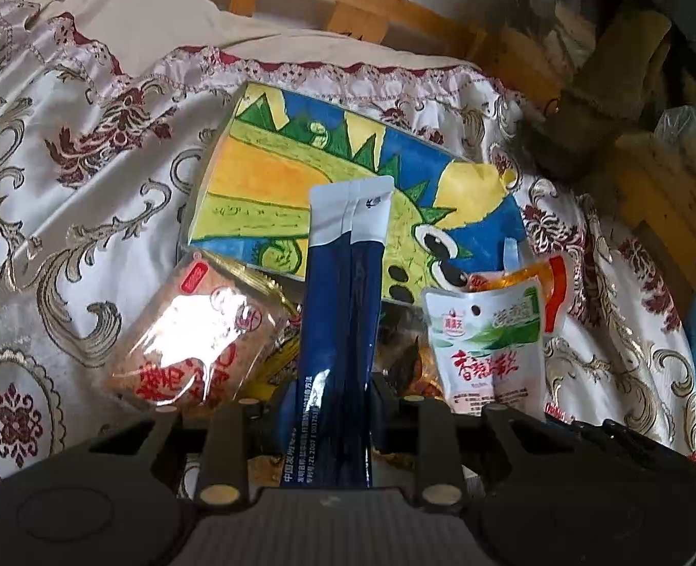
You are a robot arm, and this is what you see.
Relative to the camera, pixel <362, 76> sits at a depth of 22 inches.
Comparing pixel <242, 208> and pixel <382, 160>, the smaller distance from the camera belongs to pixel <242, 208>.
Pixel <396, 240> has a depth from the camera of 14 inches.
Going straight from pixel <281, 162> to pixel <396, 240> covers 5 inches.
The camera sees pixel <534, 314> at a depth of 9 inches.
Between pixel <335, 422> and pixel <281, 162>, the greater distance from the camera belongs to pixel <281, 162>.
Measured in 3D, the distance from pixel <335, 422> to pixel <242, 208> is 9 inches.
